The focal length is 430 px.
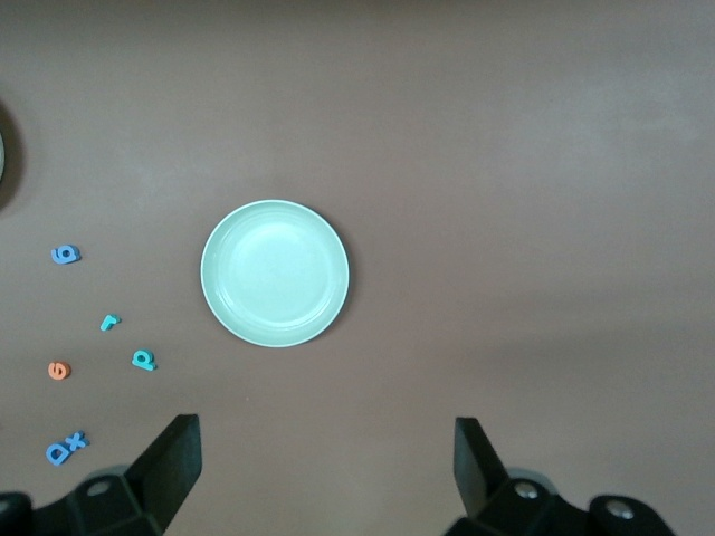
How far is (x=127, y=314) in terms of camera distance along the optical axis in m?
0.614

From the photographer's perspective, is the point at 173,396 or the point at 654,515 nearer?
the point at 654,515

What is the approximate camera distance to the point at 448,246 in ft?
1.944

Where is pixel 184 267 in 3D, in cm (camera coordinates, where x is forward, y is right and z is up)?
(60.4, -24.6, 0.3)

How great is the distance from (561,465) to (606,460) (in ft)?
0.213

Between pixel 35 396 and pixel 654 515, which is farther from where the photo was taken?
pixel 35 396

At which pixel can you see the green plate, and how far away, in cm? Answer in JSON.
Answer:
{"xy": [276, 274], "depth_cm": 59.6}

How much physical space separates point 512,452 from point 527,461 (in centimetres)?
2.7

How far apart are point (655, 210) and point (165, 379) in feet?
2.379

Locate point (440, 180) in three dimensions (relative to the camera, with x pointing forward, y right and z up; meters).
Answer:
(0.582, 0.108, 0.120)

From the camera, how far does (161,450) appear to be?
0.404ft

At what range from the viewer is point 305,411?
62.7cm

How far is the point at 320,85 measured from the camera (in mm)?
569

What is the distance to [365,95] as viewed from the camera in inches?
22.42

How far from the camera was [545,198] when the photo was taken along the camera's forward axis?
0.582m

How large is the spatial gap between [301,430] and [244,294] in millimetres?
217

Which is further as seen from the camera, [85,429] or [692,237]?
[85,429]

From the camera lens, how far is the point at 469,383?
0.616 meters
